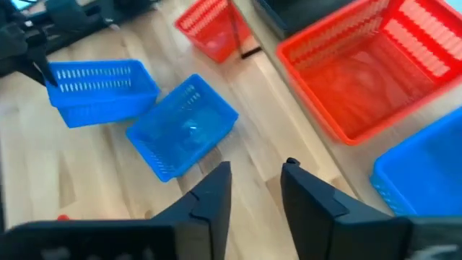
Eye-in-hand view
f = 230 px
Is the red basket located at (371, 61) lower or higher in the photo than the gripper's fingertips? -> In the photo, the red basket located at (371, 61) appears higher than the gripper's fingertips.
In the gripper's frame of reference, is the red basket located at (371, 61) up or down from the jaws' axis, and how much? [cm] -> Aligning the fingers with the red basket located at (371, 61), as seen in the wrist camera, takes a vertical move of 3.7 centimetres up.
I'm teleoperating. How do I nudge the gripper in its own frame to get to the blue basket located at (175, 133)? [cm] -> The hand-frame displacement from the fingertips to the blue basket located at (175, 133) is 11.7 centimetres to the left, 9.7 centimetres down and 29.5 centimetres forward.
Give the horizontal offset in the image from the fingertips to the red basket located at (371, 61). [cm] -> The off-center distance of the red basket located at (371, 61) from the gripper centerline is 14.3 centimetres to the right.
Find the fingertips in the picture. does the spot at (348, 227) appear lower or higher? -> In the picture, the spot at (348, 227) appears lower than the fingertips.
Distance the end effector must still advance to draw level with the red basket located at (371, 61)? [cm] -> The red basket located at (371, 61) lies ahead of the gripper tips, along the gripper axis, by 17.6 centimetres.
